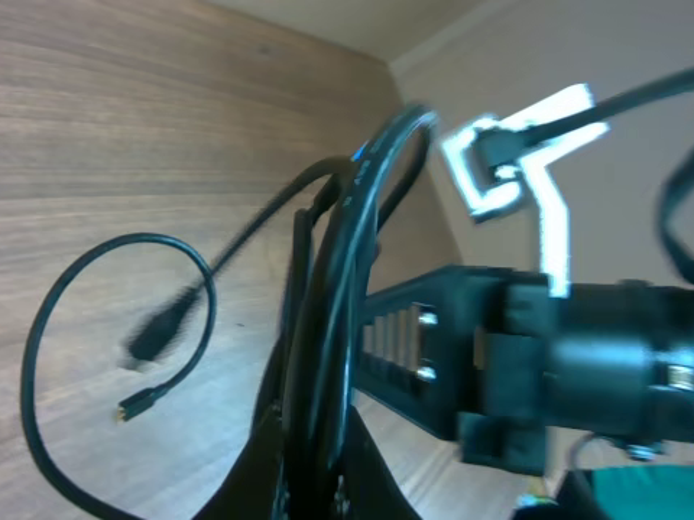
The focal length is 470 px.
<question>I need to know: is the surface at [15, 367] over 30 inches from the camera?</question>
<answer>no</answer>
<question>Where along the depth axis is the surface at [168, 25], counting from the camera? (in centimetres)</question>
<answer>48.4</answer>
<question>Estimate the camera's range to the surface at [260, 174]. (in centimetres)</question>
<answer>52.4</answer>
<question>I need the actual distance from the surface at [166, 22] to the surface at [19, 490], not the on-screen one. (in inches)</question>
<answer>17.6</answer>
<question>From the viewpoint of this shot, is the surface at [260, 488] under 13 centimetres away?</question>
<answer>yes</answer>
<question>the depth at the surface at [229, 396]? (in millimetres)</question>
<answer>405</answer>
